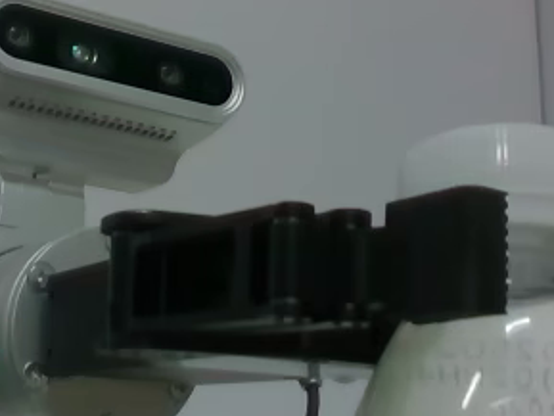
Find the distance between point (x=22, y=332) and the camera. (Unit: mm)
around 231 mm
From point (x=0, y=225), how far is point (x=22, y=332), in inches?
around 2.4 in
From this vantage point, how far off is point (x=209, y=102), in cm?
around 28.4 cm
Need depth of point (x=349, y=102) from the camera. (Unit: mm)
around 787 mm
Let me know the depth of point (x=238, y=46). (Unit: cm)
around 76.2 cm
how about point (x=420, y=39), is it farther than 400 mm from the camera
yes
